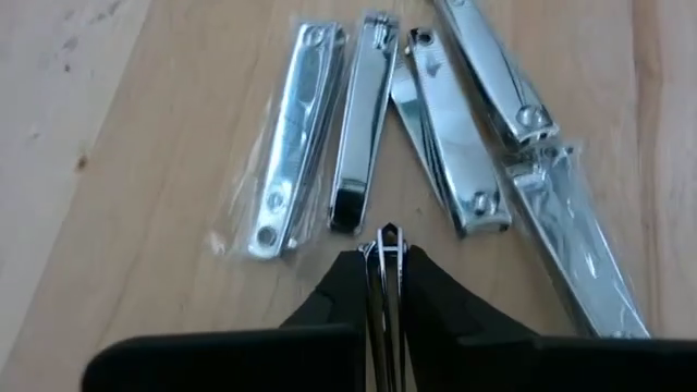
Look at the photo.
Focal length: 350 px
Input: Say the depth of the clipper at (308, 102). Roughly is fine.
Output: about 4 inches
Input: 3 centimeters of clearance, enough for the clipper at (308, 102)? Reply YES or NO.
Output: YES
